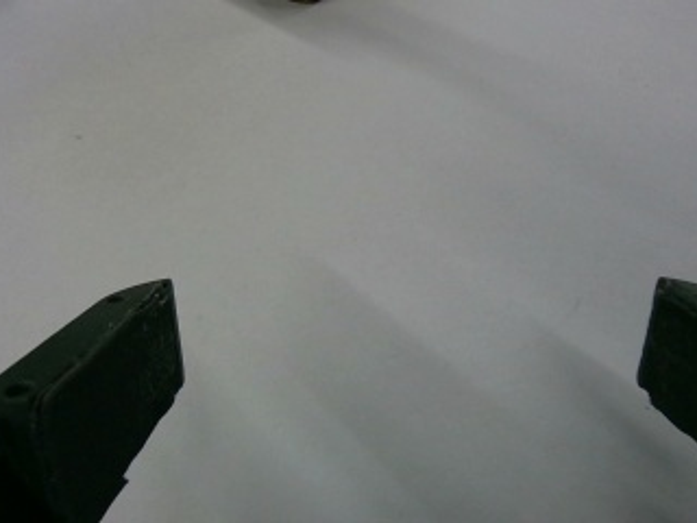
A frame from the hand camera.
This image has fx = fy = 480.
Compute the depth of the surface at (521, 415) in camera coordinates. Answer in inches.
Roughly 4.4 in.

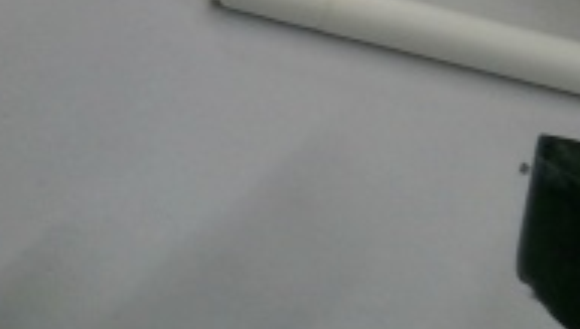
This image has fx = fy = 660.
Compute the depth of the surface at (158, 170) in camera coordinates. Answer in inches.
Roughly 5.4 in.

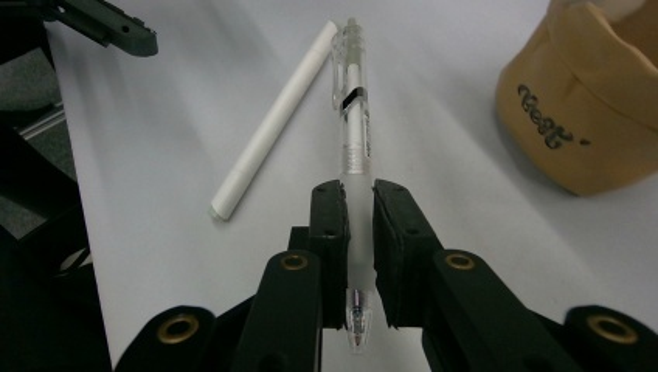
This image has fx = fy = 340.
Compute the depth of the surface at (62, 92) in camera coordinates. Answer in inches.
Roughly 9.9 in.

